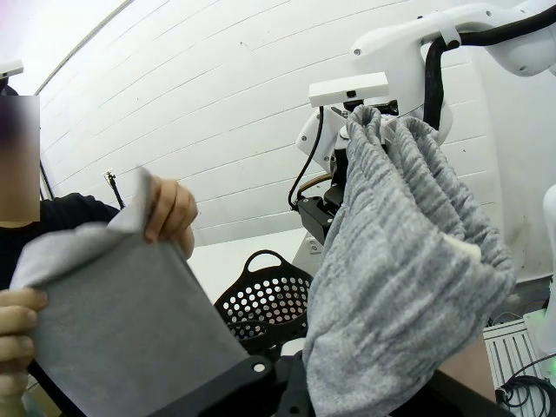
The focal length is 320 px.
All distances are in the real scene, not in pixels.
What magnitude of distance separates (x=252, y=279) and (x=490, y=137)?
3.995 ft

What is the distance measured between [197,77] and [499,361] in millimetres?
1557

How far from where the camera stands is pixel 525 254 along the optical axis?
128.9 cm

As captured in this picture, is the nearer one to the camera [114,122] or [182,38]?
[182,38]

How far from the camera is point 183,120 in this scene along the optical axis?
1.466 metres

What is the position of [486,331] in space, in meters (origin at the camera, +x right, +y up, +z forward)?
(0.551, -0.311, 0.659)

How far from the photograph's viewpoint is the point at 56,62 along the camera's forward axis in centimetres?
155.5

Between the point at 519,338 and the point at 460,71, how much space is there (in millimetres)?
1074

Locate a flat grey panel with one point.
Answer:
(122, 322)

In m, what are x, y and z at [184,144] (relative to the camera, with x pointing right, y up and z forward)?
(-0.468, 0.347, 1.523)

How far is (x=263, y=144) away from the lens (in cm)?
140.3

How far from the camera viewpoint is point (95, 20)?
1354mm

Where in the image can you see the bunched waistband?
(400, 252)

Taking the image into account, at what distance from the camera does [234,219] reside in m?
1.614

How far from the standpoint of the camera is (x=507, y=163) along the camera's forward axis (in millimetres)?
1169

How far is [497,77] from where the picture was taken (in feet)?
3.398

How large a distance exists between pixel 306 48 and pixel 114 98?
1.104m

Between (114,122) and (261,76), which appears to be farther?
(114,122)

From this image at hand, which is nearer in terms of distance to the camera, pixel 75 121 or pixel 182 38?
pixel 182 38
